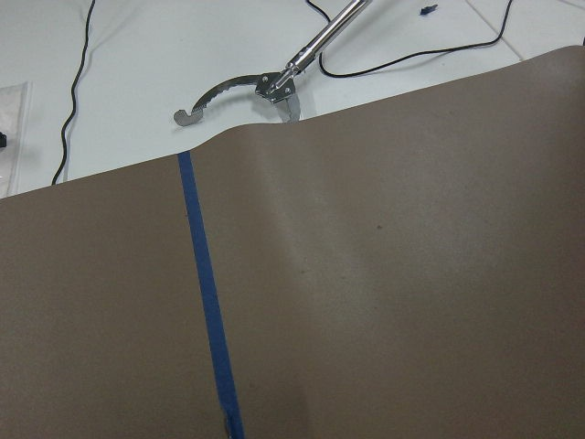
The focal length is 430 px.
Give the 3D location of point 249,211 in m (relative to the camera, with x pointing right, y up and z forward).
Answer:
(-0.031, 0.007, 0.306)

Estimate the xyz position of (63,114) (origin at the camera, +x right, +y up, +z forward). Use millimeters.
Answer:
(-291, 136, 539)

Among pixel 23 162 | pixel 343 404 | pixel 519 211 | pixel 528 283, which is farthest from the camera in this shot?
pixel 23 162

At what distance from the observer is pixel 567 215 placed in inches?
11.14

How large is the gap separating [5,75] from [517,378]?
0.700 meters

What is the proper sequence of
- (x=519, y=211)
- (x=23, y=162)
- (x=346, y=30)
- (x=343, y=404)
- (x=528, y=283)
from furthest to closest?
(x=346, y=30) → (x=23, y=162) → (x=519, y=211) → (x=528, y=283) → (x=343, y=404)

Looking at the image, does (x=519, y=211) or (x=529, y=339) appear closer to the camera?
(x=529, y=339)

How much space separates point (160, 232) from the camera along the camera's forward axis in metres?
0.303

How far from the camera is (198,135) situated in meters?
0.500

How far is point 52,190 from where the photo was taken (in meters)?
0.333

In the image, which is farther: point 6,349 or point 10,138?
point 10,138

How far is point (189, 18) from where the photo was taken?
63.1 centimetres

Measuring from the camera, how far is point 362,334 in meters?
0.252

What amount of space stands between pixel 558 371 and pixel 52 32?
2.458ft

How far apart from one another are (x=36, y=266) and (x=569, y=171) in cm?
38.2

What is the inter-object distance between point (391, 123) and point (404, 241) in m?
0.108

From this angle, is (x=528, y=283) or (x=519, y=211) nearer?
(x=528, y=283)

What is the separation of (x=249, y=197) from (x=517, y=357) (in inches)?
7.82

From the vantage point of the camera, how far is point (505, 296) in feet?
0.843

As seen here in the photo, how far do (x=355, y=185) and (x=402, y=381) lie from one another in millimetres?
139

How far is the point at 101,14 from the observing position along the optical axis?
0.655 metres

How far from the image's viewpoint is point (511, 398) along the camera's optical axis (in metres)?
0.227

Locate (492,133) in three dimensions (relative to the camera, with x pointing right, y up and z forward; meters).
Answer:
(0.153, 0.068, 0.327)
